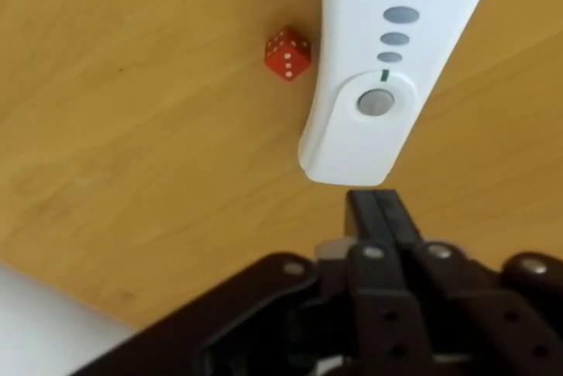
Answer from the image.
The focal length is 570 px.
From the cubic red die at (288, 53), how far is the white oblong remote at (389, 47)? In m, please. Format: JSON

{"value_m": 0.046}

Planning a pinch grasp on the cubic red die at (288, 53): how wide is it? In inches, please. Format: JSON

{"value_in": 0.8}

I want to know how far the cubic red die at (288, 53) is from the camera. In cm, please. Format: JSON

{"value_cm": 24.5}

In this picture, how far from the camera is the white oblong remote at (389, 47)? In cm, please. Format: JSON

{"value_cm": 21.9}

